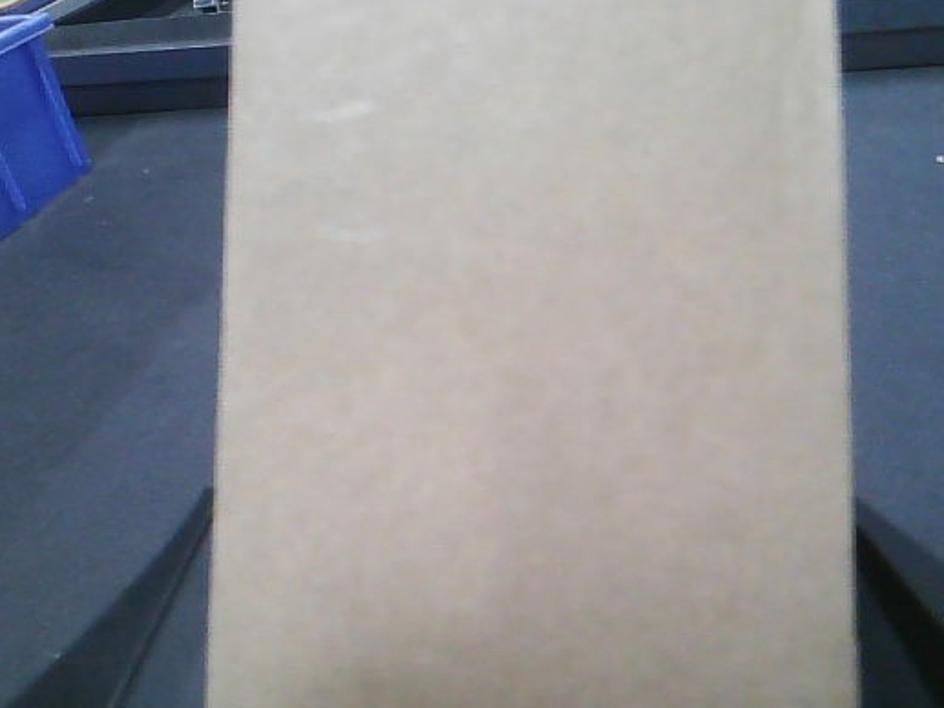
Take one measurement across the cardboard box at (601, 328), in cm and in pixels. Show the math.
Actual size ≈ 5.5 cm
Edges: (223, 328), (848, 328)
Size in the image = 848 - 223 = 625 px
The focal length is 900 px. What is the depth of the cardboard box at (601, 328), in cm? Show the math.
Depth = focal length × actual size / size in the image = 900 × 5.5 / 625 = 7.9 cm
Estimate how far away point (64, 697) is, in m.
0.080
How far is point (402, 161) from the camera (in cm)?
8.2
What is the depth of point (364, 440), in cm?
8.1
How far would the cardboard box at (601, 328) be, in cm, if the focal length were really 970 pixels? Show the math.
Depth = focal length × actual size / size in the image = 970 × 5.5 / 625 = 8.5 cm
